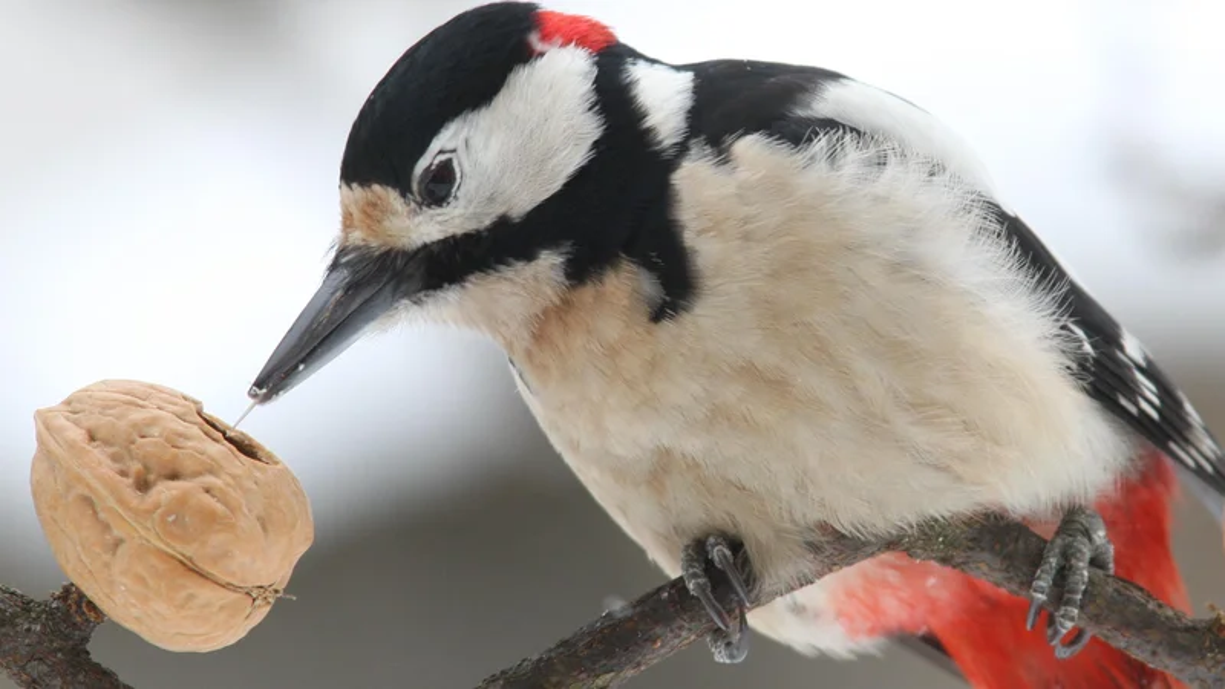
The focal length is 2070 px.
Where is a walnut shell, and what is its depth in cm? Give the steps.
Pixel: (166, 512)
Opposite edges: (37, 411), (273, 600)
Apparent size = √((273 − 37)² + (600 − 411)²) = 302 px
Actual size ≈ 3.9 cm
Depth = focal length × actual size ÷ apparent size = 2070 × 3.9 ÷ 302 = 26.7 cm
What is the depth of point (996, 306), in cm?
33.2
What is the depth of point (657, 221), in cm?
31.8
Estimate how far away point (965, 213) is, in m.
0.339
